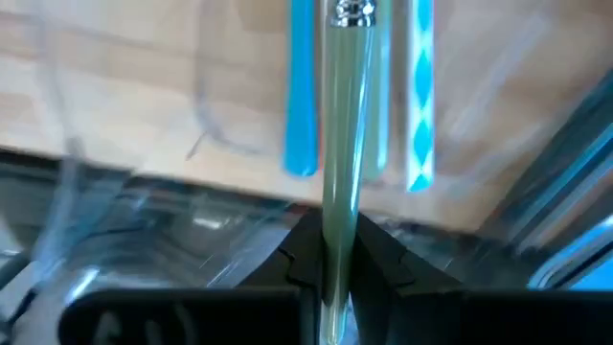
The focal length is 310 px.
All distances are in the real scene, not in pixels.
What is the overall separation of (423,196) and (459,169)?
2.8cm

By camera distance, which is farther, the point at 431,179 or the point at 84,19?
the point at 431,179

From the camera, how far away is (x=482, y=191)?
194mm

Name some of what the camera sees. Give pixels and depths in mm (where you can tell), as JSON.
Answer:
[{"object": "slim green-handled utensil", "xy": [342, 144]}, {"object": "blue handle", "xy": [302, 86], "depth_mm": 157}]

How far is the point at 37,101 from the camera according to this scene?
0.609 ft

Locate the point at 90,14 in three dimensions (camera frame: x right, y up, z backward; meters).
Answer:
(-0.104, 0.076, -0.149)

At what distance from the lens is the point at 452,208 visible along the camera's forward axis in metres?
0.203

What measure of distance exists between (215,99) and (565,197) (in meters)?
0.209

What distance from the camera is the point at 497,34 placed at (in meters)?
0.133

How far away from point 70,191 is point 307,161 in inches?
7.11

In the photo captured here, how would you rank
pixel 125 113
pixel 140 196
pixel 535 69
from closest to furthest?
pixel 535 69, pixel 125 113, pixel 140 196

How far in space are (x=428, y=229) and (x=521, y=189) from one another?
0.061m

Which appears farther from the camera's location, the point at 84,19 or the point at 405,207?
the point at 405,207

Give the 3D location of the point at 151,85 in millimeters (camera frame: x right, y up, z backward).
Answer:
(-85, 48, -171)

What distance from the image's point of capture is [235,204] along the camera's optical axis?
22.4 centimetres

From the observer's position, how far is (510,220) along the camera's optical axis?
197 mm

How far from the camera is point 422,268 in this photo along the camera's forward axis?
0.215 feet

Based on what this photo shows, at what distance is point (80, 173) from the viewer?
0.717 ft
